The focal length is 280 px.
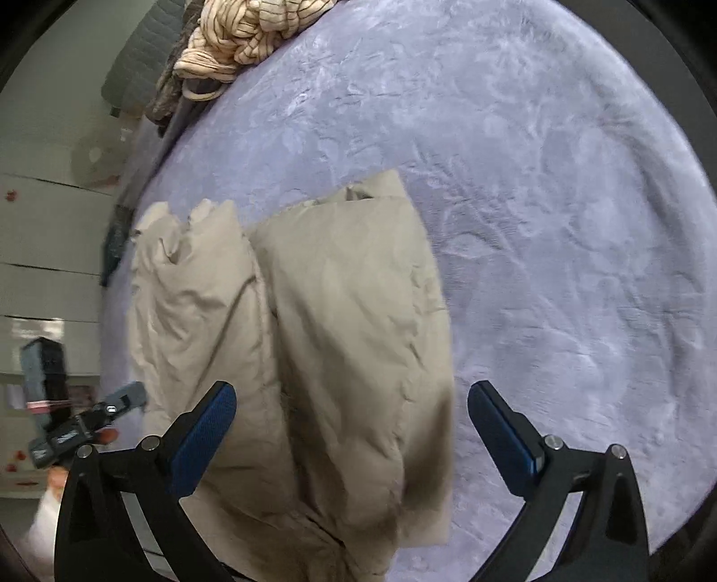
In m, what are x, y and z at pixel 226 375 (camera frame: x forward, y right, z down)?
(0.124, -0.064, 0.036)

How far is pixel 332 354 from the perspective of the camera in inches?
4.43

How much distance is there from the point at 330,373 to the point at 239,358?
0.047 meters

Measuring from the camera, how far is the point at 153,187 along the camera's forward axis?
0.627 meters

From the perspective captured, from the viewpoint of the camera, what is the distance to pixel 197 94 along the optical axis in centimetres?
42.0

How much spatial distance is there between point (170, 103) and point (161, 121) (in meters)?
0.092

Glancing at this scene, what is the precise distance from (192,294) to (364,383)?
0.095 meters

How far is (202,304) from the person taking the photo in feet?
0.407

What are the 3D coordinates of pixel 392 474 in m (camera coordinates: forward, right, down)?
(0.101, 0.016, 0.073)

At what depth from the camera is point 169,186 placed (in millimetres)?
503

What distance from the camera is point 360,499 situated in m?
0.101

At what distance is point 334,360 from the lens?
0.112 metres

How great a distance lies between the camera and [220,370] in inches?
4.92

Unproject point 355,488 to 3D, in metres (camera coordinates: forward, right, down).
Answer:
(0.102, 0.000, 0.081)

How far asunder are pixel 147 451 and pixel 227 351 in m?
0.073

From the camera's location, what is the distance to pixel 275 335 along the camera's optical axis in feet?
0.429
